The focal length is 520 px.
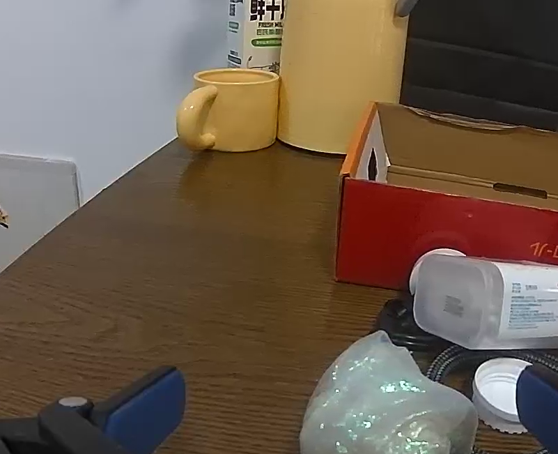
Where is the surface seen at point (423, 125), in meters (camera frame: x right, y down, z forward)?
(0.139, -0.099, 0.486)

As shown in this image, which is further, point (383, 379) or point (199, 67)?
point (199, 67)

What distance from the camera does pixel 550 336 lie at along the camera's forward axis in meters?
0.220

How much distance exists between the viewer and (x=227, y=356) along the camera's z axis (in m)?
0.264

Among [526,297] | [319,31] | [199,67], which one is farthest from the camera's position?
[199,67]

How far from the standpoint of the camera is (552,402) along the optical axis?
108 millimetres

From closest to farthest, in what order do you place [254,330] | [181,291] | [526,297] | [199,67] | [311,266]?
[526,297] → [254,330] → [181,291] → [311,266] → [199,67]

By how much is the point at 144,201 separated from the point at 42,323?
17.3cm

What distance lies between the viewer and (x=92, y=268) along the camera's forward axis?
1.102 ft

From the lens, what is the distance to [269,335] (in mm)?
280

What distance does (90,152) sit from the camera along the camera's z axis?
94.6 cm

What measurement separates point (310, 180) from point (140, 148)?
52.2 centimetres

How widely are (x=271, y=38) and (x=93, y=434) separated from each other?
58.4cm

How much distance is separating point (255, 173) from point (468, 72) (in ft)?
1.068

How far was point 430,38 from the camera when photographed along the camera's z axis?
61.8 centimetres

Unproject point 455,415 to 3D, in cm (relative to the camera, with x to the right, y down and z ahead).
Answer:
(5.9, 6.4, 16.2)

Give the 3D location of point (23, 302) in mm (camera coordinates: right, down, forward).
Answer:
(-161, 45, 296)

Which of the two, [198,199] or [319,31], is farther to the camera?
[319,31]

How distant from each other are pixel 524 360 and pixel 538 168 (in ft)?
1.008

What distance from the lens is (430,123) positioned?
483 millimetres

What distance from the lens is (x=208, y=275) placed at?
33.4 cm

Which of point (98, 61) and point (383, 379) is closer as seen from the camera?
point (383, 379)

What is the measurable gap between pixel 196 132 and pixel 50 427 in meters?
0.447
